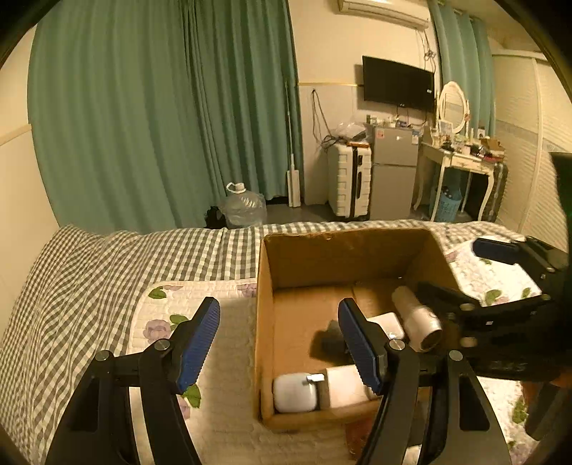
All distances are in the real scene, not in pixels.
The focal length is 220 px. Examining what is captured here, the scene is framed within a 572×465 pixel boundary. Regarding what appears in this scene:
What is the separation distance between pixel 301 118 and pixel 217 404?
77.15 inches

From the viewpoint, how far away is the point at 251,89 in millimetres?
1559

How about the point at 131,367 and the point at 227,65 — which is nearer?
the point at 131,367

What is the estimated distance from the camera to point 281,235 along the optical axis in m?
0.234

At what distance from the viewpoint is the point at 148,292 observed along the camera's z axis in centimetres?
30.2

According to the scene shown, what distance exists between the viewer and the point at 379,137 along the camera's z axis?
132.8 cm

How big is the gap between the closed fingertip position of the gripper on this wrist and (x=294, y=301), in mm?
172

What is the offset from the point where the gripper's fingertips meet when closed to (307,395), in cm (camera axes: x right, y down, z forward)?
(3.2, 12.6, 6.2)

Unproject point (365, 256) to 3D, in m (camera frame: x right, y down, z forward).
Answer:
(0.113, 0.015, 0.265)

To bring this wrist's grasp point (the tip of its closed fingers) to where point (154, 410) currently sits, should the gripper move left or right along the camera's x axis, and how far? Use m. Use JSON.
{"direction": "left", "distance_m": 0.036}

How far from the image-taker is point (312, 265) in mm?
272

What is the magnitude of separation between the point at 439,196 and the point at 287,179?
1399mm

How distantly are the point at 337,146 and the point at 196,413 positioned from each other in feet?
5.337

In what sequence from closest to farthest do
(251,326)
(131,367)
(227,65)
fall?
(131,367)
(251,326)
(227,65)

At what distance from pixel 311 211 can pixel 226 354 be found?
6.014 ft

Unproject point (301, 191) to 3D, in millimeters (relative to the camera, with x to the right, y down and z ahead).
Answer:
(240, -504, 2069)

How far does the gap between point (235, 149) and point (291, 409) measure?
80.94 inches

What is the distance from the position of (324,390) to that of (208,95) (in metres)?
2.150

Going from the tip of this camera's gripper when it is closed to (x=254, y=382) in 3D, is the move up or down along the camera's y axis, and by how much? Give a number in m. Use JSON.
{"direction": "down", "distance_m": 0.065}

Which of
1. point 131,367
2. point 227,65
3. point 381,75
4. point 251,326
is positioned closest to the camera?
point 131,367

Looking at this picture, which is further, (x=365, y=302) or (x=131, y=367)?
(x=365, y=302)

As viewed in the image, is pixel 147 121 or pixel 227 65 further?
pixel 227 65

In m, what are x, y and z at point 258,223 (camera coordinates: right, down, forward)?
(-0.134, -0.152, 1.563)

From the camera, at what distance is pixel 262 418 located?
0.119m

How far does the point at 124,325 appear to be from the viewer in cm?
26.0

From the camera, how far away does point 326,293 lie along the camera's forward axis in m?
0.300

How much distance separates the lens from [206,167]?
1.931 m
